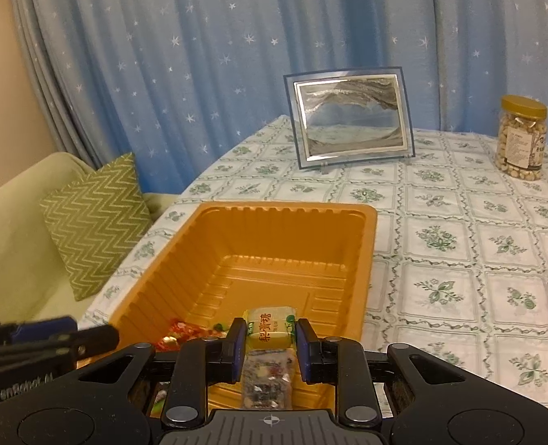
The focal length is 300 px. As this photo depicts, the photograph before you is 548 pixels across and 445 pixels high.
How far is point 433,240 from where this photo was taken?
0.341 metres

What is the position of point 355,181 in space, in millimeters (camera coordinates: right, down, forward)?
(135, -69, 492)

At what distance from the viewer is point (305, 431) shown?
48 mm

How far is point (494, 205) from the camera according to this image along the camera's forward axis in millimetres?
372

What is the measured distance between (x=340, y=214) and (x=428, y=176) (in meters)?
0.254

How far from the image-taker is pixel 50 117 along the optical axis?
1.084 meters

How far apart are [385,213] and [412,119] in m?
0.417

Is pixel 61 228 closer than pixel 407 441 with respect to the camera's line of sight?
No

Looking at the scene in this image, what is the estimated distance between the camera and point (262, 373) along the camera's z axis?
22.2 cm

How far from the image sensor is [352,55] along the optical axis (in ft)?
2.319

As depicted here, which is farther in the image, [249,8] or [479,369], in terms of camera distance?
[249,8]

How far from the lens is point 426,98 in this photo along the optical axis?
2.089ft

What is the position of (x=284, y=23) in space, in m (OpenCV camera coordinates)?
(0.027, -0.525, 0.677)

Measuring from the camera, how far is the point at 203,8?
0.703m

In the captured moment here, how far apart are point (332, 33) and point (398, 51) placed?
0.579ft

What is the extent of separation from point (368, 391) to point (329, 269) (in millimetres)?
281

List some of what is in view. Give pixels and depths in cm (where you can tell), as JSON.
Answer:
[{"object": "pale yellow candy", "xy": [269, 331], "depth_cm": 13.1}, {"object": "blue star-printed curtain", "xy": [230, 43], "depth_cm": 75.4}, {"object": "gold lid", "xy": [524, 107]}]

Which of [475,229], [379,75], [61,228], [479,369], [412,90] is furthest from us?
[61,228]
